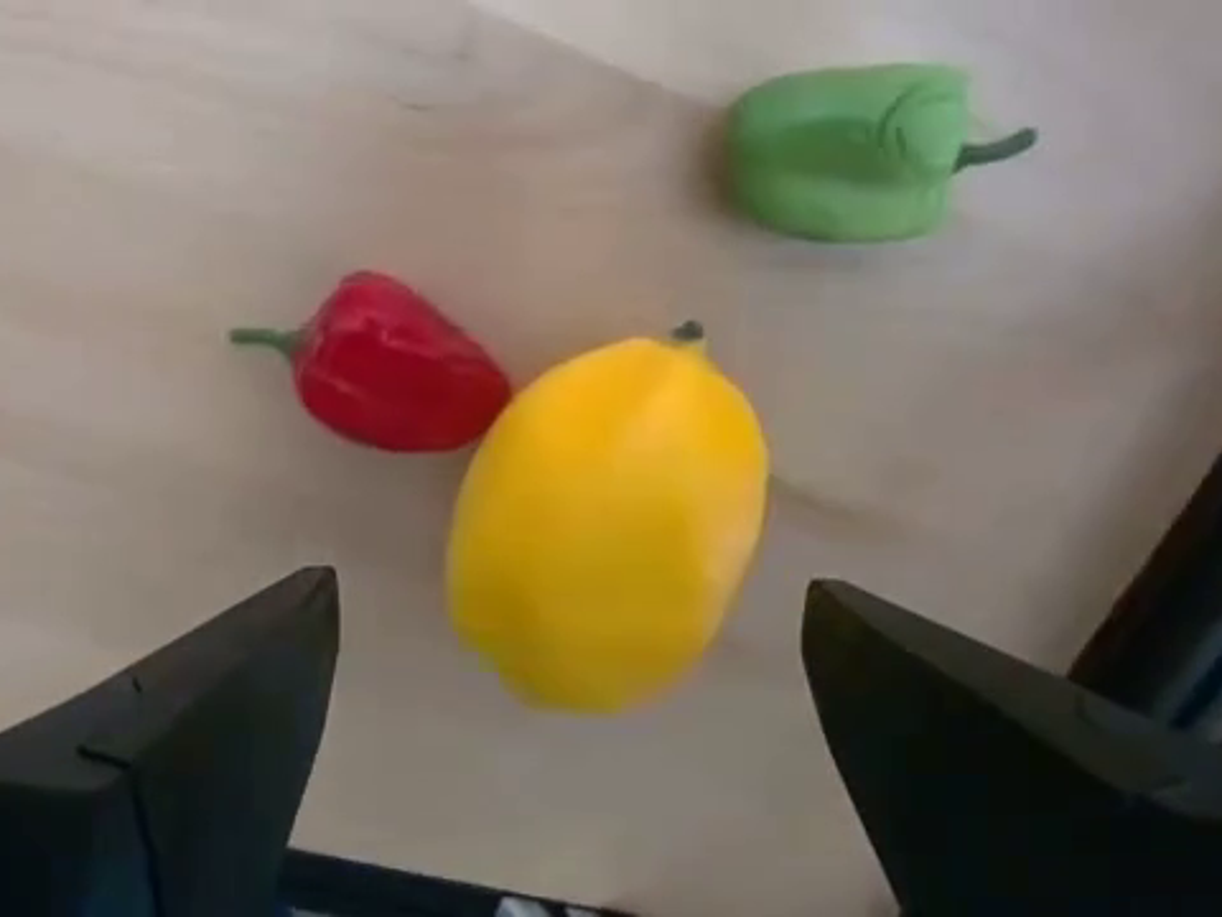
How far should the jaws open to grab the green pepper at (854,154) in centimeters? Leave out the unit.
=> 2.6
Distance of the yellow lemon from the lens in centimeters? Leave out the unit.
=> 11.9
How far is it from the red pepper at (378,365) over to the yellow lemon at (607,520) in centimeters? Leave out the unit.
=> 4.5
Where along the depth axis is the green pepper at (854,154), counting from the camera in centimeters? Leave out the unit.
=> 12.3
